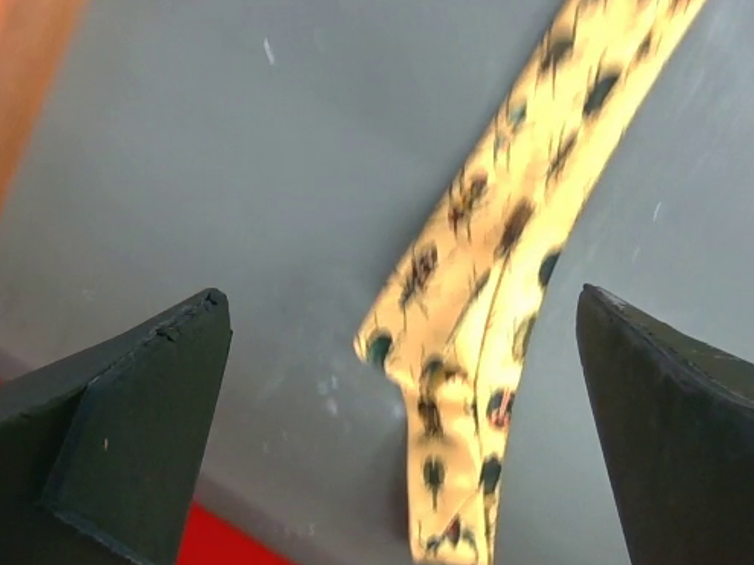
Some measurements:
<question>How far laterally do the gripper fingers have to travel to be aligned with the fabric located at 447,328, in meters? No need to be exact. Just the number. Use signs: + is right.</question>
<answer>+0.02</answer>
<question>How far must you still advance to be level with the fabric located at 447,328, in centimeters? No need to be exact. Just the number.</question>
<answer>5</answer>
